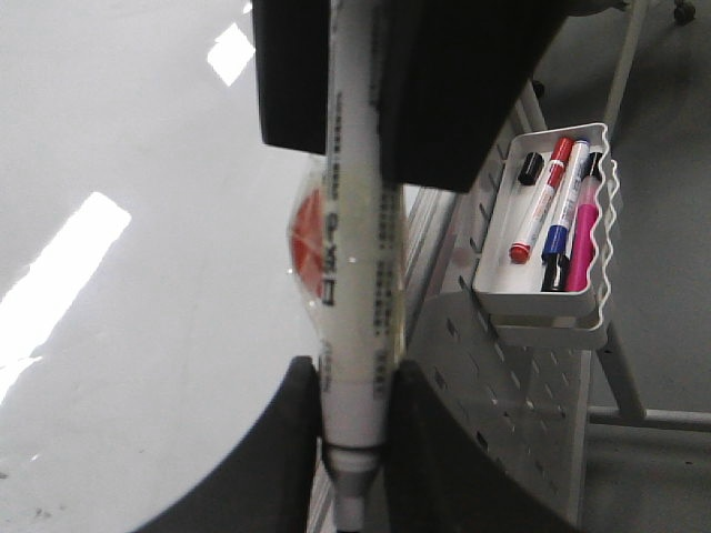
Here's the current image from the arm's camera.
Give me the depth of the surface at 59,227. 22.8 centimeters or so.
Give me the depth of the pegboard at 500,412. 45.2 centimeters or so.
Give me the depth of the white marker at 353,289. 10.2 centimeters or so.
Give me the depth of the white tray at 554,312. 41.3 centimeters or so.
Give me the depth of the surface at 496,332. 46.0 centimeters or so.
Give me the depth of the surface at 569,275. 40.7 centimeters or so.
